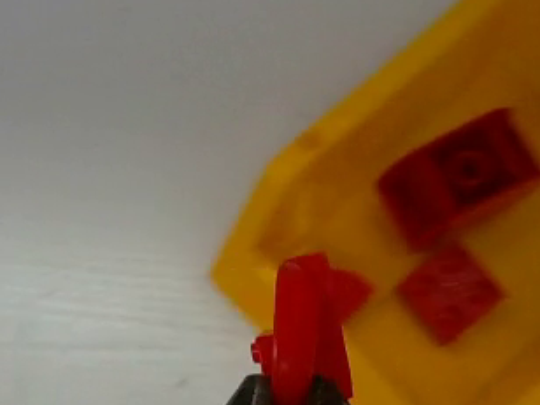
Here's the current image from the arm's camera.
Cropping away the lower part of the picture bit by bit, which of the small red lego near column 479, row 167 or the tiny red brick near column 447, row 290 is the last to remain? the small red lego
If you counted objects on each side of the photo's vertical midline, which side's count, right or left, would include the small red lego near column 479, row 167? right
